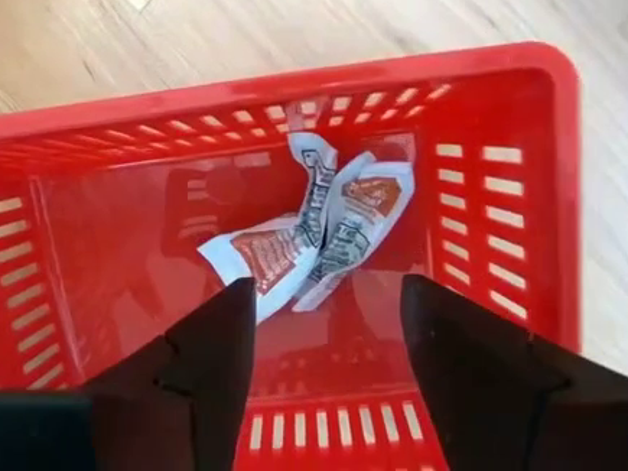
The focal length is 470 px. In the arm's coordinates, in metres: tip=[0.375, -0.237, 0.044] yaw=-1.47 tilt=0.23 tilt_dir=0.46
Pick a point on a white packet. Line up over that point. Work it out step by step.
White packet: pixel (368, 204)
Going straight down, the gripper lands at: (325, 262)
Error right in the image ≈ 0.012 m
Error up in the image ≈ 0.018 m
Image right, in the arm's axes = (cos(yaw), sin(yaw)) = (cos(-1.47), sin(-1.47)) = (0.101, -0.995)
Image up, in the arm's axes = (-sin(yaw), cos(yaw)) = (0.995, 0.101)
Move = error right × image right + error up × image up = 0.012 × (0.101, -0.995) + 0.018 × (0.995, 0.101) = (0.019, -0.010) m
New position = tip + move = (0.375, -0.237) + (0.019, -0.010) = (0.394, -0.247) m
Distance to move = √(0.019² + (-0.010)²) = 0.021 m
Lined up before the move (within 0.02 m)? 0.021 ≥ 0.02, so no
